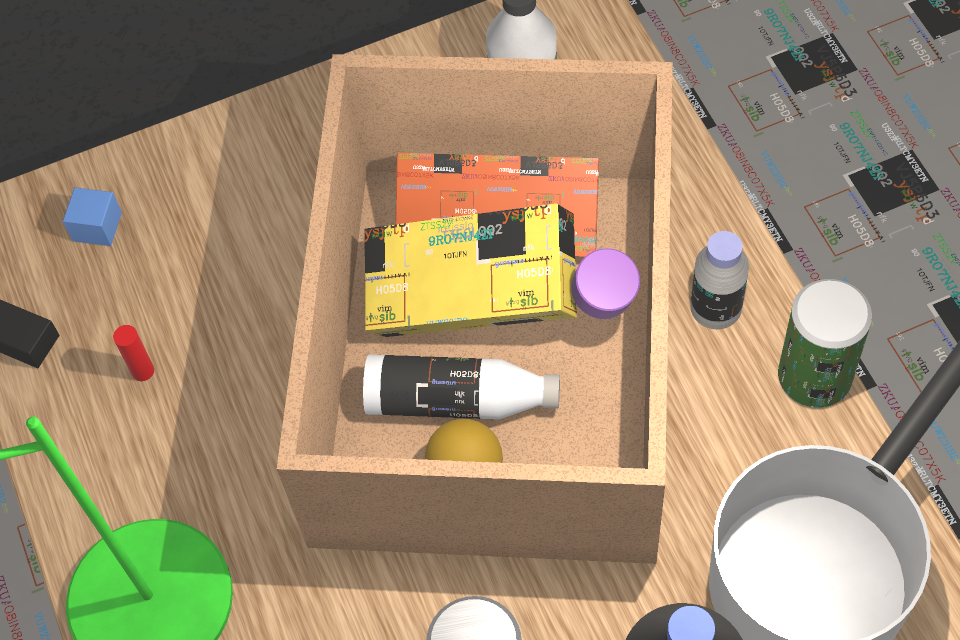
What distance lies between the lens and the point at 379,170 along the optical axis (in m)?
1.647

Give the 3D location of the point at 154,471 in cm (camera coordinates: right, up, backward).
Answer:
(-28.9, -13.5, -151.2)

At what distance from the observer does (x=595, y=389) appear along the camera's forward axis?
1525 millimetres

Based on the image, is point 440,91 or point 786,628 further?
point 440,91

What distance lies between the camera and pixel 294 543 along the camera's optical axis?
4.832 ft

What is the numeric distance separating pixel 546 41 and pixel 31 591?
109.0 centimetres

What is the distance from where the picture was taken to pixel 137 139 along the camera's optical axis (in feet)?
5.530

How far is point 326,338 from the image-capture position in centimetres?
145.2

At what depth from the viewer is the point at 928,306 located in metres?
2.314

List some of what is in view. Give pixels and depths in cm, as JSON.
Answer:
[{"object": "pot", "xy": [827, 536], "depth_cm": 144.6}, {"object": "bottle", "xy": [719, 281], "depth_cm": 148.1}]

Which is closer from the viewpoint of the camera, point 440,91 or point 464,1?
point 440,91

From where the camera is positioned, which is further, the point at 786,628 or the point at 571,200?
the point at 571,200

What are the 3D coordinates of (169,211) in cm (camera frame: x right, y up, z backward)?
(-30.0, 10.5, -164.3)

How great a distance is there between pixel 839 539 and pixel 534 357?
31.3cm

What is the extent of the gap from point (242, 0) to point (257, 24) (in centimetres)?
4.5

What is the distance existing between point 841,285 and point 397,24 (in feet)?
2.281

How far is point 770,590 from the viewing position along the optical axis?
1.426 m

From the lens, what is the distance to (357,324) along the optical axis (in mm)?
1569
